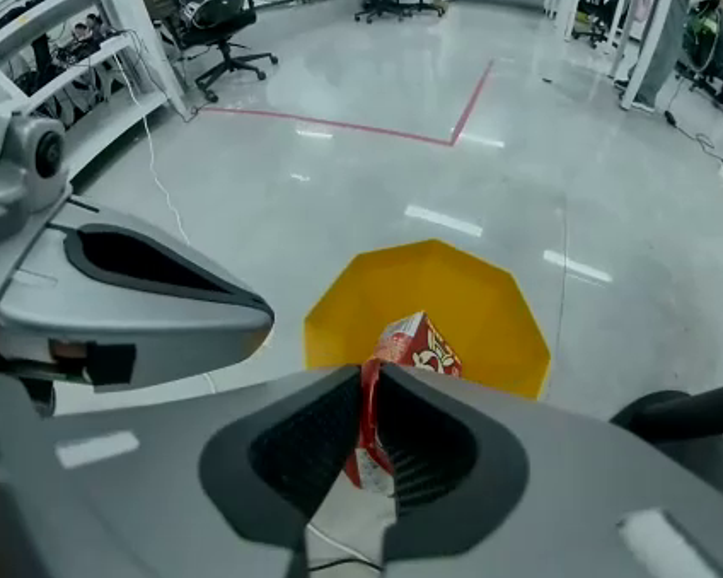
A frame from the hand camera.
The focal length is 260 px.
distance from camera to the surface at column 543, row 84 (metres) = 0.955
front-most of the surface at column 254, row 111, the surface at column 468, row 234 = surface at column 468, row 234
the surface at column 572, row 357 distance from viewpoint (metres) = 0.442
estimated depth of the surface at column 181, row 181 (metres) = 0.867
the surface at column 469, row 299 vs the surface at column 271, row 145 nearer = surface at column 469, row 299
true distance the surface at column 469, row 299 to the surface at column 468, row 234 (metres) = 0.356
